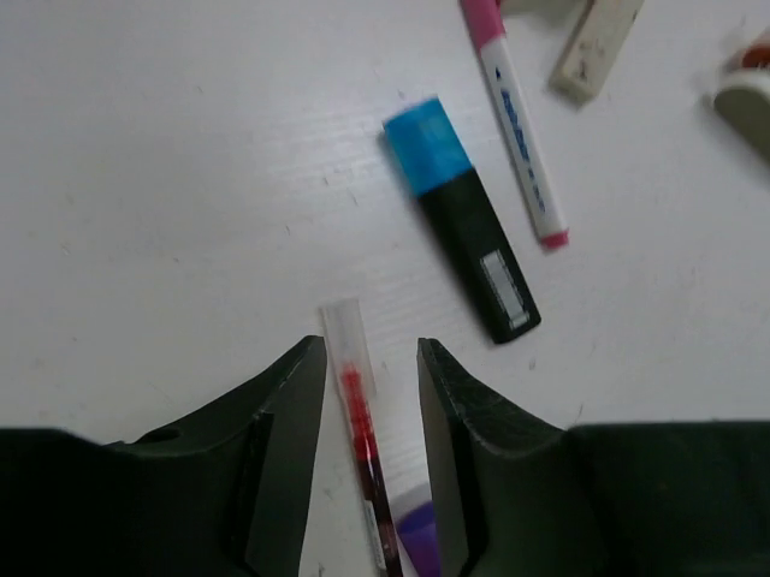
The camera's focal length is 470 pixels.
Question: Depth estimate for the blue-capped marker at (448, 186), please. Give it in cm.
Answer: about 18.8 centimetres

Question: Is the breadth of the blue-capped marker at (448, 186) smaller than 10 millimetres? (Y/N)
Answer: N

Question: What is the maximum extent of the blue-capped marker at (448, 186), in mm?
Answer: about 104 millimetres

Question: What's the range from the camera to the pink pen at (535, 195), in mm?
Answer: about 205 millimetres

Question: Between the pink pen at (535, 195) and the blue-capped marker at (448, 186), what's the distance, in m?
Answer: about 0.044 metres

